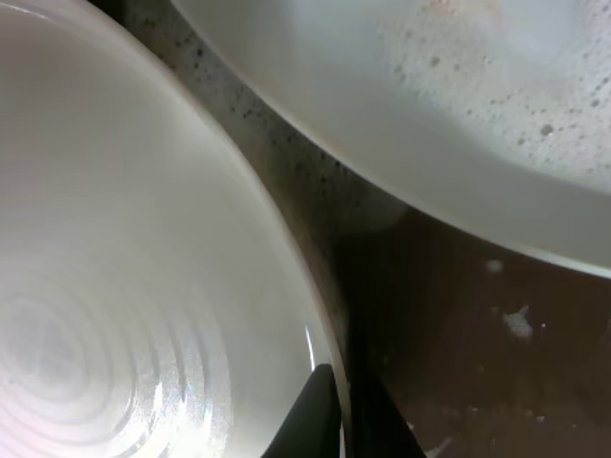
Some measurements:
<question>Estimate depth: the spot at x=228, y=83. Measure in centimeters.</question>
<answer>9.2</answer>
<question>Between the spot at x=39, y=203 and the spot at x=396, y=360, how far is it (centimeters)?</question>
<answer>9.6</answer>
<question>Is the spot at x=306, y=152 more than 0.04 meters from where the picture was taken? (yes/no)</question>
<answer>Yes.</answer>
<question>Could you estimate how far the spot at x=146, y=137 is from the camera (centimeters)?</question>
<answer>10.2</answer>
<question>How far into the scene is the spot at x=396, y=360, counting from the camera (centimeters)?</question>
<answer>9.6</answer>
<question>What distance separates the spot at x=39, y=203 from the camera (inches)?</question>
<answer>4.7</answer>
